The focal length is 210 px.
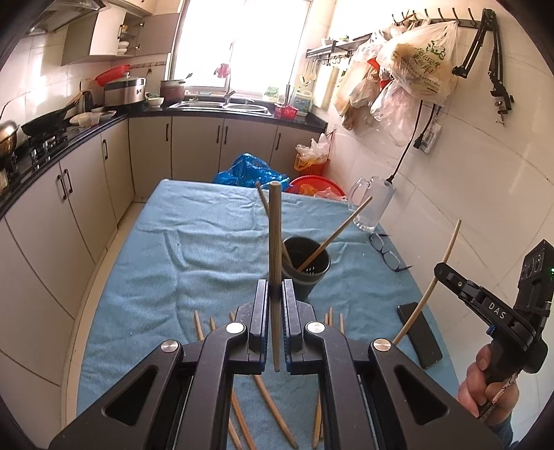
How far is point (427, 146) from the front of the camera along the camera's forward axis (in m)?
0.55

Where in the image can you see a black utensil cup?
(305,268)

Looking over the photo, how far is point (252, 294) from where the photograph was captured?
14.18 inches

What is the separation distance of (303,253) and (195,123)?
1300 millimetres

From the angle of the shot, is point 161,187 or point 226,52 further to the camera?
point 226,52

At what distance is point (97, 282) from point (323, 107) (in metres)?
1.95

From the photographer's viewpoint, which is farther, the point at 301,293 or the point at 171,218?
the point at 171,218

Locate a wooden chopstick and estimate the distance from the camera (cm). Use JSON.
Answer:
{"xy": [275, 242], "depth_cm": 11.4}

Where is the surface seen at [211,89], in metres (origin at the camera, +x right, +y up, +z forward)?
(-0.590, 1.302, 1.579)

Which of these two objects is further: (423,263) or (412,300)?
(423,263)

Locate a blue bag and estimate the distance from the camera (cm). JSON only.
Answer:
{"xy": [249, 171], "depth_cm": 94.0}

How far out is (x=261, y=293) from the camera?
0.10 meters

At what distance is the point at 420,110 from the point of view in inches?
21.46

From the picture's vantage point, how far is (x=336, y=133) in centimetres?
122.1

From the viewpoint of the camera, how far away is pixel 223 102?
1.50m

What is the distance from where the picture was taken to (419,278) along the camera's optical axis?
0.58 m

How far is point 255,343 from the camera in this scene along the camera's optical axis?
2.78 inches

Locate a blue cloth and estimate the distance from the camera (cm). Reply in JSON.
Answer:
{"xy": [194, 242], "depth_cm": 41.6}

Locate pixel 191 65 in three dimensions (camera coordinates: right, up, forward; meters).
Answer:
(-0.764, 1.497, 1.384)

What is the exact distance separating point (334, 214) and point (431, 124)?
1.606 ft

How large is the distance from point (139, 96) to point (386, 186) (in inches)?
63.48
